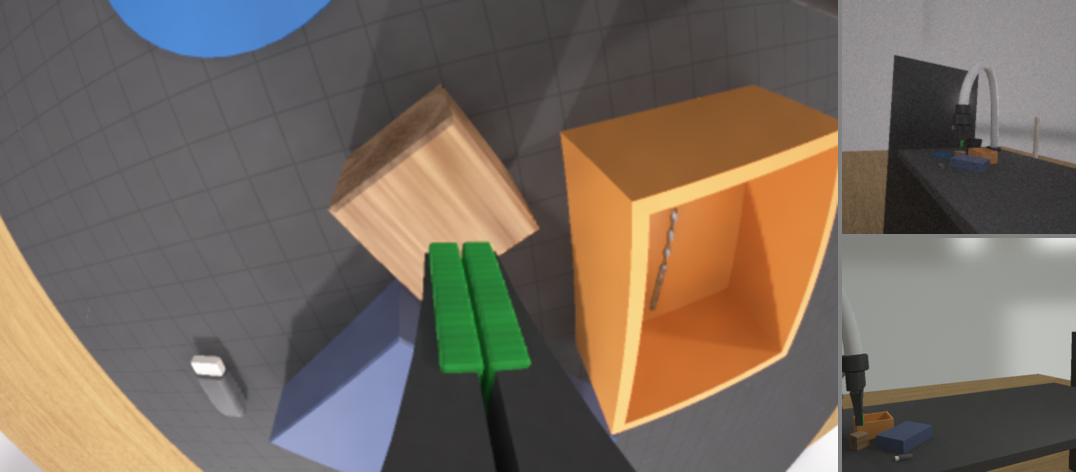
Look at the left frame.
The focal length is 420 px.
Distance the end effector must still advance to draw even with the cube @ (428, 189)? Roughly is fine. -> ~2 centimeters
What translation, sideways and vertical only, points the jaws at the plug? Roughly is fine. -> 10 centimeters to the left / 10 centimeters down
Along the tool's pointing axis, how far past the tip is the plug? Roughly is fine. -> ~5 centimeters
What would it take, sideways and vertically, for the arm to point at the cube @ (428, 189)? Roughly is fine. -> 0 centimeters to the left / 1 centimeter up
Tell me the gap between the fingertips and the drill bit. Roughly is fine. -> ~11 centimeters
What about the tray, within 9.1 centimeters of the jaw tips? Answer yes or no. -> no
